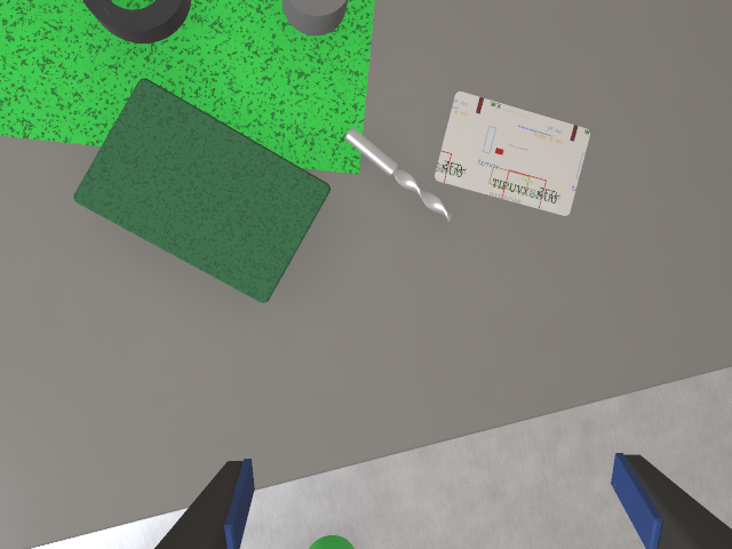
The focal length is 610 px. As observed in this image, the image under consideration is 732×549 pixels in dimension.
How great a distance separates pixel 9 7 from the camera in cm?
32.5

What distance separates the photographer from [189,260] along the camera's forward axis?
1.026 ft

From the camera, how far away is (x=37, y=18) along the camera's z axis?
0.33 metres

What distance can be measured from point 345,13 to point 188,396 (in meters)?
0.24

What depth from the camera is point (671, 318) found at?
0.38 meters

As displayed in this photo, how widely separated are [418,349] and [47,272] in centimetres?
21.3

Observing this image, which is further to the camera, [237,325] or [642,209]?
[642,209]

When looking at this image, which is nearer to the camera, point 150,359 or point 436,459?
point 150,359

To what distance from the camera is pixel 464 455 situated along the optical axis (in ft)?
3.50

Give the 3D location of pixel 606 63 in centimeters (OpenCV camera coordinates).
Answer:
(14.5, -12.7, 36.6)

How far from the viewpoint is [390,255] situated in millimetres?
357

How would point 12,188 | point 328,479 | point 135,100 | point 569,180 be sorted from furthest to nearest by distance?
point 328,479
point 569,180
point 12,188
point 135,100

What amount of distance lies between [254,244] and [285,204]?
0.086 ft

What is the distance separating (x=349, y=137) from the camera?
343 millimetres

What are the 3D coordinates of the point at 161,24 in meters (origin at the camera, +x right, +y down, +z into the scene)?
(-0.106, -0.130, 0.317)

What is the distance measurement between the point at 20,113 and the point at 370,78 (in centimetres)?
19.2

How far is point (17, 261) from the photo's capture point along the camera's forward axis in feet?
1.09
